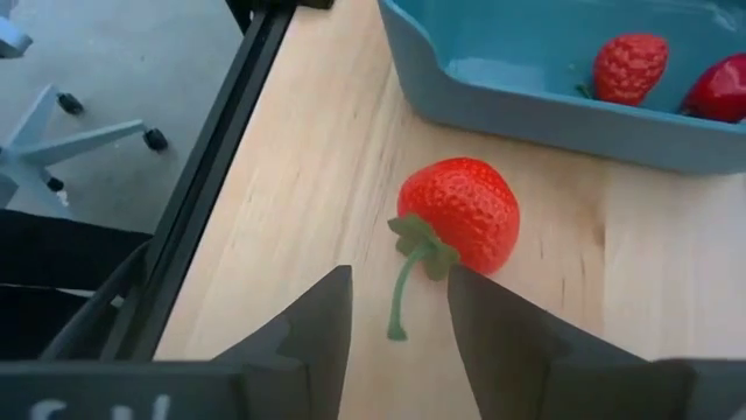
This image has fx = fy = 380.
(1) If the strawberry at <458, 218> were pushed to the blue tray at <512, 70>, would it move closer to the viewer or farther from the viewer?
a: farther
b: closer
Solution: a
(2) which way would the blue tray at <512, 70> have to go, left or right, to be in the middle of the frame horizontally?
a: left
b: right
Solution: a
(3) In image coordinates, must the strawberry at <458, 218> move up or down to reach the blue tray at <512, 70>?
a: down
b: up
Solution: b
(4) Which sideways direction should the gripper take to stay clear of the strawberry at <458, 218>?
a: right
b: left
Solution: b
